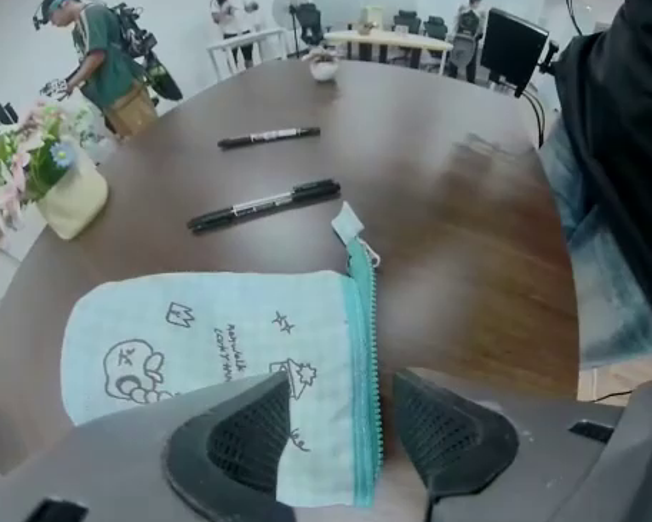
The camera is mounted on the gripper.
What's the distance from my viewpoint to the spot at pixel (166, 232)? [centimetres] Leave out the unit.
19.8
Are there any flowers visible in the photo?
Yes, there are flowers in a pale pot on the left side.
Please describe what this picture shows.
The picture shows a light blue zippered pouch and two black pens on a brown table, with a gripper in the foreground and people, a flower pot and office furniture around the table.
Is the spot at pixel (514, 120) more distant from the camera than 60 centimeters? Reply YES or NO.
NO
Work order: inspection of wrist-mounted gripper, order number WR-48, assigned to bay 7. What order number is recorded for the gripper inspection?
The recorded order number is WR-48.
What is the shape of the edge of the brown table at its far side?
The far edge of the brown table is curved.
